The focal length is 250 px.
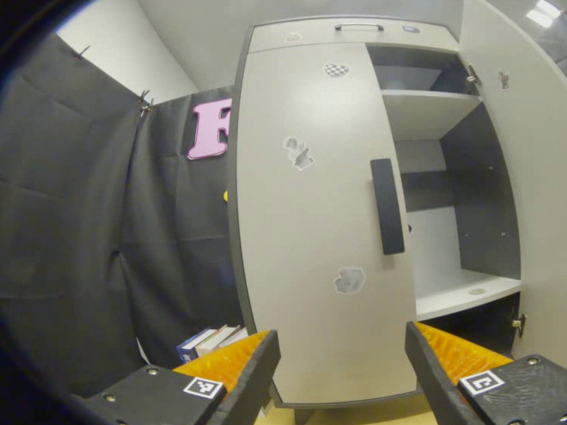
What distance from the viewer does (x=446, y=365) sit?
0.069 m

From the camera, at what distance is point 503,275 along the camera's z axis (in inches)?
14.13

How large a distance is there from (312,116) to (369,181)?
15.6 centimetres

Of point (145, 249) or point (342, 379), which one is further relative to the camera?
point (145, 249)

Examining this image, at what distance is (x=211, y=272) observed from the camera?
3.051 feet

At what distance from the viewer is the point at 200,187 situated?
0.981 meters

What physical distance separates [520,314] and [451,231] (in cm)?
36.5

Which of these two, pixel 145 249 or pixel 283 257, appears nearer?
pixel 283 257

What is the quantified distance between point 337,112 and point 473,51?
384 mm

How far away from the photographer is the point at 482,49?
0.268 meters

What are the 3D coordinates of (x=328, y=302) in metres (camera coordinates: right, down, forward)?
(0.062, 0.153, 0.336)

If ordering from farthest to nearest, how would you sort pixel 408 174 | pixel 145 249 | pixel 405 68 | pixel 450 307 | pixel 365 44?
pixel 145 249 > pixel 408 174 > pixel 405 68 > pixel 365 44 > pixel 450 307

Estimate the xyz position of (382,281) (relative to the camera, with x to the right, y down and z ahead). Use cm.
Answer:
(14.1, 11.6, 32.1)

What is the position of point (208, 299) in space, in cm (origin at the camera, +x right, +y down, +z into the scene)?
(-32.5, 39.8, 91.9)

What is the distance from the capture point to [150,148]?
99.3cm

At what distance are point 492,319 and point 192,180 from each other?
1160 millimetres

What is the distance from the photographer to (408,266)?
314mm

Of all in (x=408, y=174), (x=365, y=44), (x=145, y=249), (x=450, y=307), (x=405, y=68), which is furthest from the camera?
(x=145, y=249)

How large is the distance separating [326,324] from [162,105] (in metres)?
1.316

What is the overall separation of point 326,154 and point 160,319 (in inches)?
39.84

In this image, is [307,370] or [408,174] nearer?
[307,370]

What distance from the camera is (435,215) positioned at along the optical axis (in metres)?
0.607

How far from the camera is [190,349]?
0.421m
